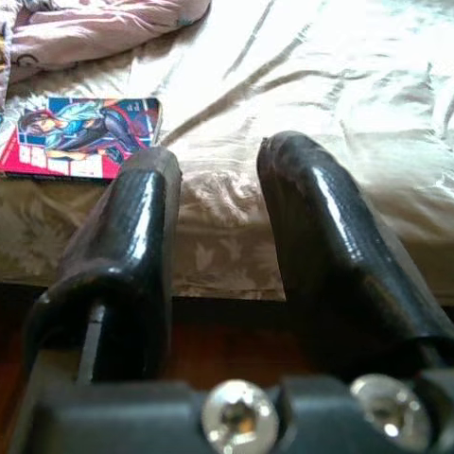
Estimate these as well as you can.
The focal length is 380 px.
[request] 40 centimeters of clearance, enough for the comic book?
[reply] Yep
